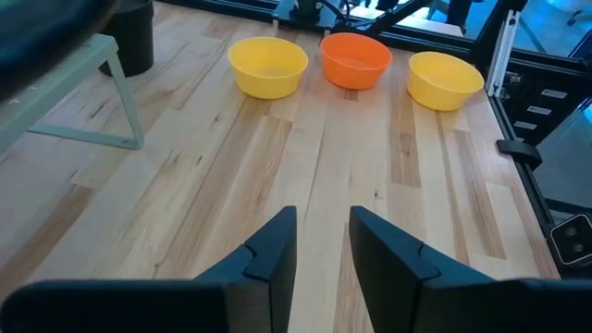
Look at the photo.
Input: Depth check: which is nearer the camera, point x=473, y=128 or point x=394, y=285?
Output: point x=394, y=285
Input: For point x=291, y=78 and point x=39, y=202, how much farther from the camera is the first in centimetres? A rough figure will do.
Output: 13 cm
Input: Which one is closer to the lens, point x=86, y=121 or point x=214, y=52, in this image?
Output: point x=86, y=121
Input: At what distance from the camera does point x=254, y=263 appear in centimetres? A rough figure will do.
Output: 7 cm
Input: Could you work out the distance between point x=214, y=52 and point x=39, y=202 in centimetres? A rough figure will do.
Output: 35 cm
